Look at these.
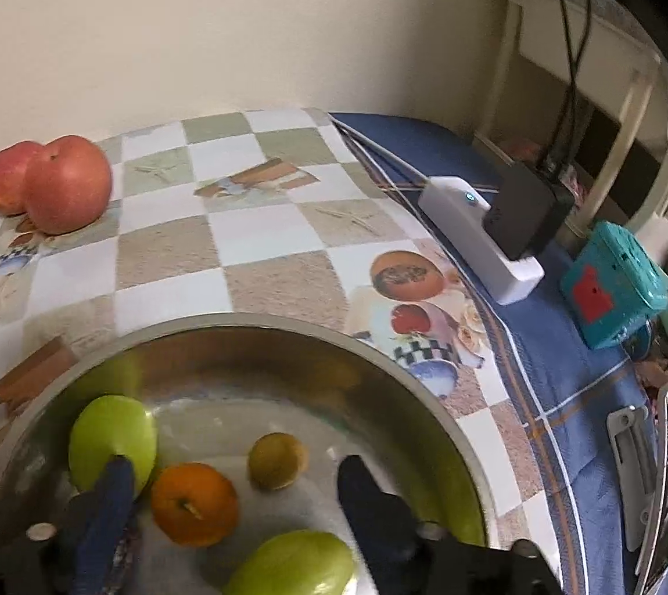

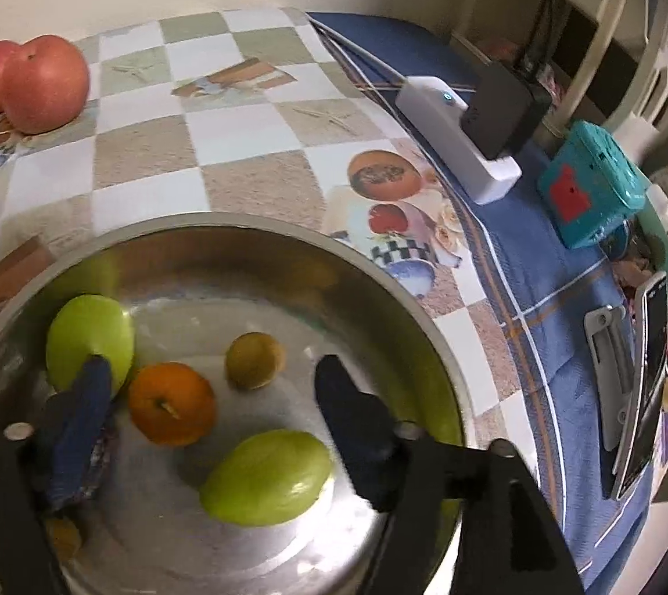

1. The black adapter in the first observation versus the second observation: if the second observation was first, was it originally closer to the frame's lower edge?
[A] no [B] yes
[A]
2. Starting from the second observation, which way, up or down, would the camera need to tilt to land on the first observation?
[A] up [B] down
[A]
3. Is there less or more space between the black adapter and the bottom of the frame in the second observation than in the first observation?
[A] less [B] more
[B]
